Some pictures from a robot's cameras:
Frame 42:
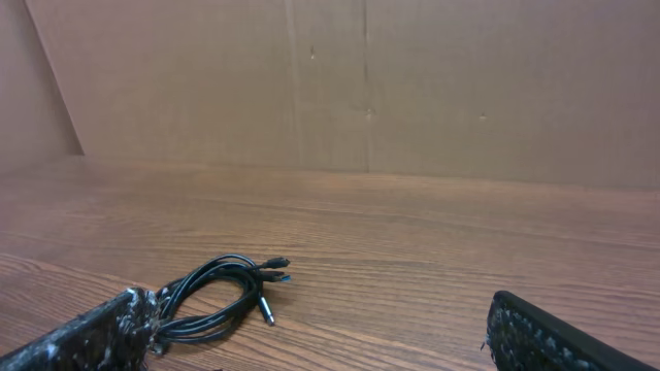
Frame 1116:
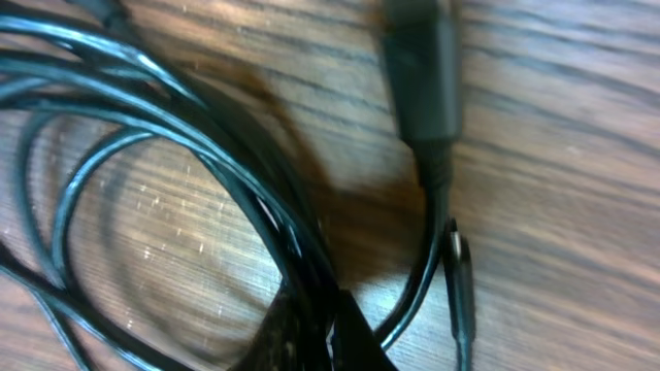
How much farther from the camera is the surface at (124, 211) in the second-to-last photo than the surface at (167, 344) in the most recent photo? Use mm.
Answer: 451 mm
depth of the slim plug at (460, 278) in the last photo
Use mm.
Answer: 91 mm
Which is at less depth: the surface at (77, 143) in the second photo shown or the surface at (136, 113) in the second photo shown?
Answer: the surface at (136, 113) in the second photo shown
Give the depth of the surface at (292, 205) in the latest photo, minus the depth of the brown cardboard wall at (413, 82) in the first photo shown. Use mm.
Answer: -479 mm
